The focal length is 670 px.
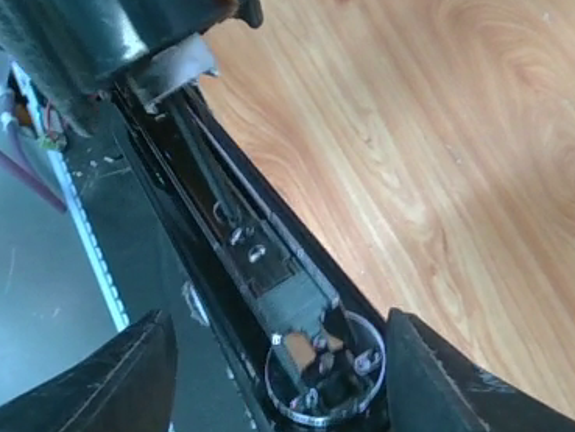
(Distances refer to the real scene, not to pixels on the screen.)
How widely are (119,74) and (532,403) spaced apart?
77 mm

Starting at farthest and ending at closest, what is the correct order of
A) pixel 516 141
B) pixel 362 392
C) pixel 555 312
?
pixel 516 141, pixel 555 312, pixel 362 392

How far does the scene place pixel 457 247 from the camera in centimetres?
37.2

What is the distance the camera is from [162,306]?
44.2 centimetres

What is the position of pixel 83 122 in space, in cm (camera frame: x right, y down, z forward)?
(-3.7, -1.7, 12.1)

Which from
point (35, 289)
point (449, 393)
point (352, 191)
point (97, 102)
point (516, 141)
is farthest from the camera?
point (35, 289)

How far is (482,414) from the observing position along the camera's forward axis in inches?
3.38

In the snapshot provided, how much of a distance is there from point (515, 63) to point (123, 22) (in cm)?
31.9

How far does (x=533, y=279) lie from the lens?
35.3cm

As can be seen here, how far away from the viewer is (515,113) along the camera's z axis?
14.61 inches

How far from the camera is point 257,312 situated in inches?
5.50

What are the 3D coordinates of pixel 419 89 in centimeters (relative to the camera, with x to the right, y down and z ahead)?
(7.8, -7.4, 39.6)

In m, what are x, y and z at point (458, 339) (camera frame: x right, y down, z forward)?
(0.094, 0.067, 0.364)

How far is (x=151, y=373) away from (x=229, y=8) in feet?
0.211

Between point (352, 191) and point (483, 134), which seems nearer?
point (483, 134)

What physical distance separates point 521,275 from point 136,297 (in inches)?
9.77

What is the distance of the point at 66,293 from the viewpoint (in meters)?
0.485

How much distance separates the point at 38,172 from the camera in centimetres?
51.2

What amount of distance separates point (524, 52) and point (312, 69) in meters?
0.128

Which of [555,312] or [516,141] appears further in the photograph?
[516,141]

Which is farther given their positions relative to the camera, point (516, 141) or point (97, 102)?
point (516, 141)

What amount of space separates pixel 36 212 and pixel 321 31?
255mm

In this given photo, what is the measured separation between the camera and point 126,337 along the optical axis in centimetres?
11.9
